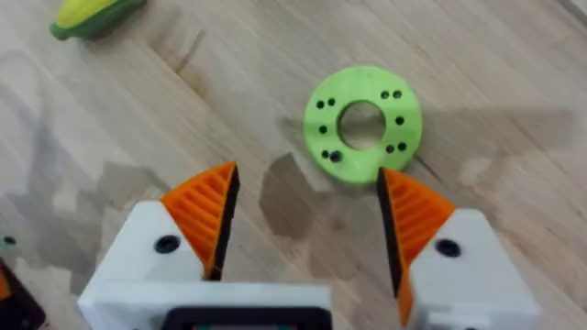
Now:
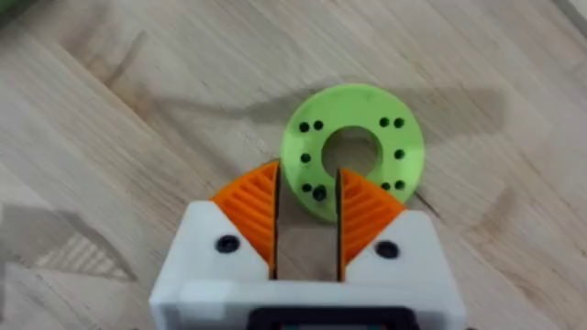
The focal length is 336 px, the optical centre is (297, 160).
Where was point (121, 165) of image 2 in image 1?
[184, 132]
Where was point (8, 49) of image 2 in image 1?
[113, 50]
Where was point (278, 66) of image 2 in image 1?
[301, 52]
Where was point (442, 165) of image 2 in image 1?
[438, 130]
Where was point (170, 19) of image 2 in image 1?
[221, 21]
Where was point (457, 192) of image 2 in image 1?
[452, 154]
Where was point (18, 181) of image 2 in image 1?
[115, 144]
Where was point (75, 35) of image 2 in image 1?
[156, 37]
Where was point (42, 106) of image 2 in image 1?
[133, 89]
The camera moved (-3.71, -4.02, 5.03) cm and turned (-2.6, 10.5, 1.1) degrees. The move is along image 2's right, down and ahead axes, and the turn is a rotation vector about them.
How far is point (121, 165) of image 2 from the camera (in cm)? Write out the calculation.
Match in image 1: (184, 132)
Lens distortion: small
Corrected for the turn = (184, 132) rotated by (2.6, -10.5, -1.1) degrees = (109, 116)
Shift in y = 116 − 165 = -49 px
Pixels from centre = 116 − 160 = -44 px
Depth = (focal length × move down − pixels from centre × move ahead) / shift = (336 × (-4.02) − (-44) × 5.03) / (-49) = (-1350.72 − (-221.32)) / (-49) = -1129.4 / (-49) = 23.0 cm
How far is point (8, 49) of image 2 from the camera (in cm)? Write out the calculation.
Match in image 1: (113, 50)
Lens distortion: small
Corrected for the turn = (113, 50) rotated by (2.6, -10.5, -1.1) degrees = (16, 21)
Shift in y = 21 − 49 = -28 px
Pixels from centre = 21 − 160 = -139 px
Depth = (focal length × move down − pixels from centre × move ahead) / shift = (336 × (-4.02) − (-139) × 5.03) / (-28) = (-1350.72 − (-699.17)) / (-28) = -651.55 / (-28) = 23.3 cm
